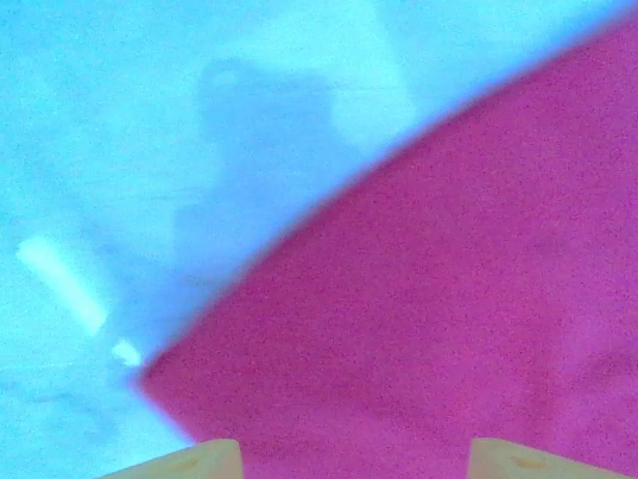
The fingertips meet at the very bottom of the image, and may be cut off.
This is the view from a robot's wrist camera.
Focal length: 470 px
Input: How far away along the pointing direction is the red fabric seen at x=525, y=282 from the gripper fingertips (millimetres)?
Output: 58 millimetres
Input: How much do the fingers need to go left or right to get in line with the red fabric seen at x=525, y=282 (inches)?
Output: right by 2.0 inches
